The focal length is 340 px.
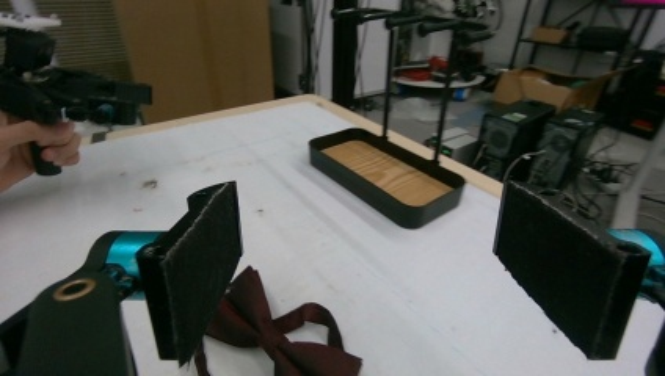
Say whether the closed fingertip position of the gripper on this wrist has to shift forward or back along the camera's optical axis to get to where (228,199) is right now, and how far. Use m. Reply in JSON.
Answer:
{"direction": "back", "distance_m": 0.020}

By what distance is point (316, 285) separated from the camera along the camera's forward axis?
0.292 metres

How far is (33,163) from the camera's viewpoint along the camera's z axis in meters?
0.358

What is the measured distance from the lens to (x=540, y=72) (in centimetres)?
250.1

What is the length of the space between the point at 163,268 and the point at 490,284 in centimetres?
29.8

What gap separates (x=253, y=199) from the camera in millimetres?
401

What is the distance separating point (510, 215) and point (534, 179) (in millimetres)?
1779

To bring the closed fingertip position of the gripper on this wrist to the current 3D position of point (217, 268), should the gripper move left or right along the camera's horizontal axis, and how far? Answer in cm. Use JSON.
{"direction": "left", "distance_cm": 3.7}

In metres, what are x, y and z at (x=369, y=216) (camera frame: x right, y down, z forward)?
(0.041, 0.033, 0.377)

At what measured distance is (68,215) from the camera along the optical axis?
0.370 meters

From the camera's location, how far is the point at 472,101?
282.2cm

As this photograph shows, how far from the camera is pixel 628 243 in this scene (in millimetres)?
64

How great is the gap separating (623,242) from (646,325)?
0.954 feet

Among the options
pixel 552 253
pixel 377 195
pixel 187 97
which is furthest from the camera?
pixel 187 97

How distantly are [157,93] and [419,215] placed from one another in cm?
178.0

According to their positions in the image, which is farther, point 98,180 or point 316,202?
point 98,180

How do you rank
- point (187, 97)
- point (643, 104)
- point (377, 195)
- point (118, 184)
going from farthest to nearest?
point (643, 104)
point (187, 97)
point (118, 184)
point (377, 195)

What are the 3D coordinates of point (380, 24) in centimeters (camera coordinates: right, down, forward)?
(34.6, -117.7, 244.7)

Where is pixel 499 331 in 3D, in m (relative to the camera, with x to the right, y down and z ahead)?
(0.127, 0.109, 0.257)

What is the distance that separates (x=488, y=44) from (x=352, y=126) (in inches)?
123.54

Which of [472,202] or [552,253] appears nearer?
[552,253]

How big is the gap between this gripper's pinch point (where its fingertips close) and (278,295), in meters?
0.197

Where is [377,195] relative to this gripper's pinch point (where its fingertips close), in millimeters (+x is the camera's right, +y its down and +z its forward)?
(41, 2, 265)

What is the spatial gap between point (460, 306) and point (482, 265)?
5.9cm

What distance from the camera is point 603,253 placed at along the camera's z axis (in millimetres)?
65

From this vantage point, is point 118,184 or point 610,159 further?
point 610,159

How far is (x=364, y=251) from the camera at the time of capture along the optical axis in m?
0.330
